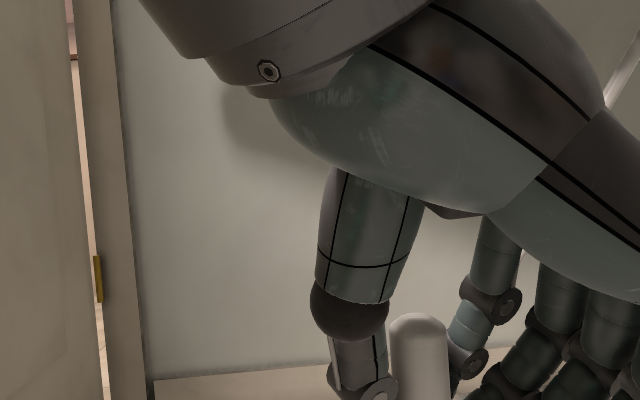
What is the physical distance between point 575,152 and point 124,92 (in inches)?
35.02

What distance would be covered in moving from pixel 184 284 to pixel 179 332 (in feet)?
0.315

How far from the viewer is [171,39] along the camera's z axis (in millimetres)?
70

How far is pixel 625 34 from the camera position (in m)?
0.860

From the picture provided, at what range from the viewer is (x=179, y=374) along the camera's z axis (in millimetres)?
847

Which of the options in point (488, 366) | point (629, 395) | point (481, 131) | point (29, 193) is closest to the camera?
point (481, 131)

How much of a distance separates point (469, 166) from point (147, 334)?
89.9cm

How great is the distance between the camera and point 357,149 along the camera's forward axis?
0.228ft

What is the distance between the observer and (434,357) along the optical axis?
17.0 centimetres

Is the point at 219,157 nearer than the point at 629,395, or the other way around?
the point at 629,395

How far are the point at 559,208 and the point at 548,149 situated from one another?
0.40 inches

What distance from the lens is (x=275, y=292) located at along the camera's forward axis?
0.849 meters

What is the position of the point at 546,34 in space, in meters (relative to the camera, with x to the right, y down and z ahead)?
(0.034, -0.025, 0.064)

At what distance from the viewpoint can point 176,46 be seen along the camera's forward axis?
0.233 ft

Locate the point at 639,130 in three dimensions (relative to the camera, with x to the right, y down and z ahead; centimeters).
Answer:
(64.8, -14.1, 86.7)

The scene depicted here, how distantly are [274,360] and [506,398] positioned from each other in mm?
737

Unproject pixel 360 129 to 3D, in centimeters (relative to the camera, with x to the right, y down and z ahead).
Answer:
(0.6, -1.1, 6.6)

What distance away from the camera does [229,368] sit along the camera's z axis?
850 mm

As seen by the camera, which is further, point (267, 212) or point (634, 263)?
point (267, 212)

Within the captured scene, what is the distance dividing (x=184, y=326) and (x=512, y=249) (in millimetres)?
792

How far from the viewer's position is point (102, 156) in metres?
0.817

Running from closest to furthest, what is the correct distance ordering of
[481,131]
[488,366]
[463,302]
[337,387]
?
[481,131], [337,387], [463,302], [488,366]

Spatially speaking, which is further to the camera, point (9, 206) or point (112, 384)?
point (112, 384)
